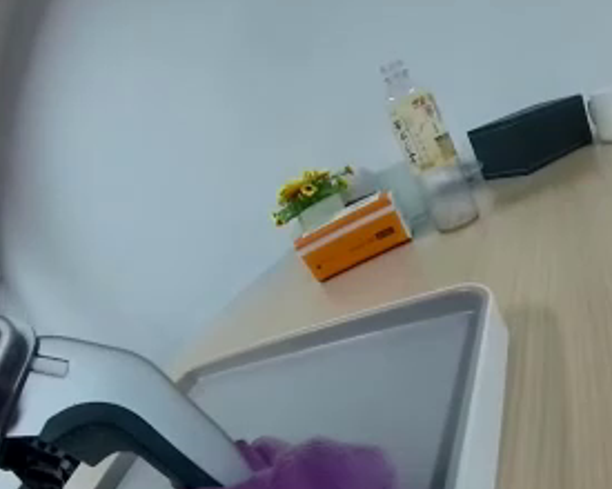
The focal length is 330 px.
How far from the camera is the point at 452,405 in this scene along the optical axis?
0.433ft

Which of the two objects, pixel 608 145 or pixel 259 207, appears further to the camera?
pixel 259 207

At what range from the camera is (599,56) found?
1.734 feet

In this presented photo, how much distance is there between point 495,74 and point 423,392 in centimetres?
77.9

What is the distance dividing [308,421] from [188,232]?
4.384ft

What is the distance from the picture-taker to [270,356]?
326mm

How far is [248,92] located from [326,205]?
433mm

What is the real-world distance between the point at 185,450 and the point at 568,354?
0.184 metres

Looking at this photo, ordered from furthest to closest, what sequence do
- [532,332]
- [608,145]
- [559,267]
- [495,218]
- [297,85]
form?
[297,85] → [608,145] → [495,218] → [559,267] → [532,332]

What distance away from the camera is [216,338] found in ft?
2.039

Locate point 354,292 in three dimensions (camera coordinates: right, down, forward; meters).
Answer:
(0.056, 0.056, 0.407)

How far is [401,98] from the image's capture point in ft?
1.308

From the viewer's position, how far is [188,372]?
420 mm

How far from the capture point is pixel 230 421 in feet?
0.835

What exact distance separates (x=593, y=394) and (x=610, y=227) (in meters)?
0.195

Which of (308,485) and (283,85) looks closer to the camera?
(308,485)

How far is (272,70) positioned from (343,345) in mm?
920

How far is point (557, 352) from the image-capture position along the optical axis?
0.136m

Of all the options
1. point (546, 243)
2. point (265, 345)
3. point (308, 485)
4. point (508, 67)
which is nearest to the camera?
point (308, 485)

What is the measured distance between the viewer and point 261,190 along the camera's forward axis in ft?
3.836

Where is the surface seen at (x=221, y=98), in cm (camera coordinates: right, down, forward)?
(-26.8, -43.8, 110.6)

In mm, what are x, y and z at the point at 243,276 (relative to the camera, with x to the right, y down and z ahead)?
(-239, 117, 1381)

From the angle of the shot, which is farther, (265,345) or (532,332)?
(265,345)
